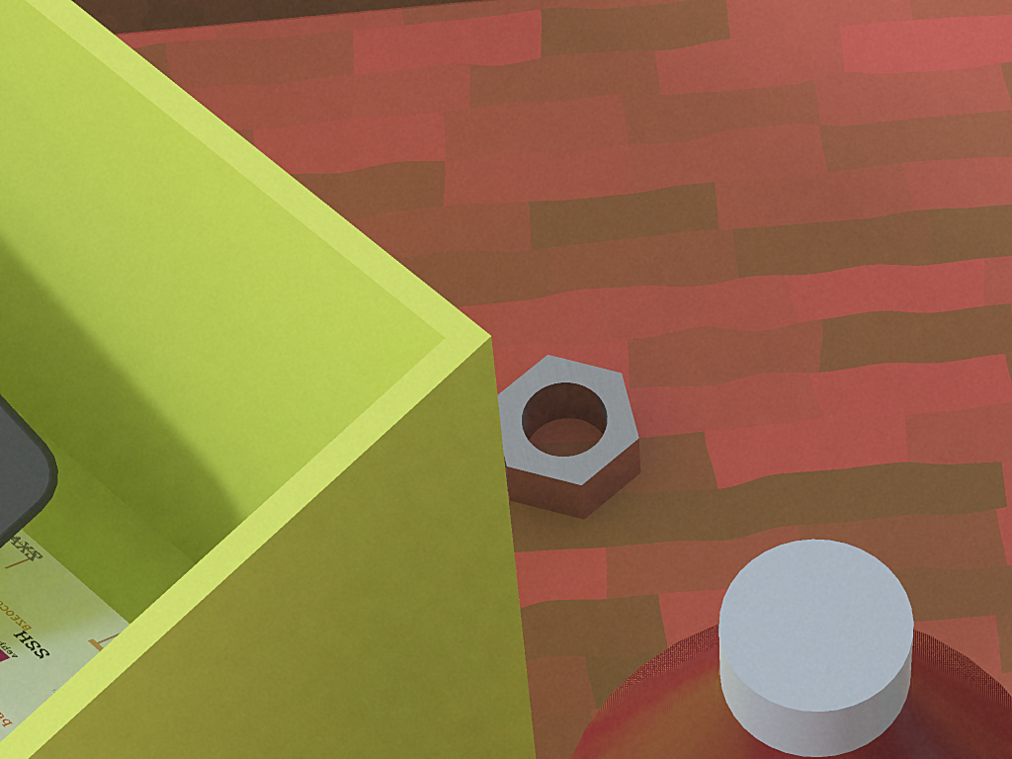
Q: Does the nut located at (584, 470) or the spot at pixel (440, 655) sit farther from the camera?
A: The nut located at (584, 470)
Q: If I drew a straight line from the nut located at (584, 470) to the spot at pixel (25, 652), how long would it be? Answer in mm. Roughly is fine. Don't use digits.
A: One hundred fifty-two millimetres
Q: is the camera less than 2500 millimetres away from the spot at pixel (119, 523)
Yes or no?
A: Yes
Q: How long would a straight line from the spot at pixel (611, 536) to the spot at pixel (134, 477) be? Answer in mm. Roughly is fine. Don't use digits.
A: One hundred fourteen millimetres
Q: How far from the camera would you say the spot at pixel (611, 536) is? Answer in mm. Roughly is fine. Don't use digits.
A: One thousand thirty-six millimetres
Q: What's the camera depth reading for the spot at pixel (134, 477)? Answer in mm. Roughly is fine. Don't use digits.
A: One thousand twenty-three millimetres
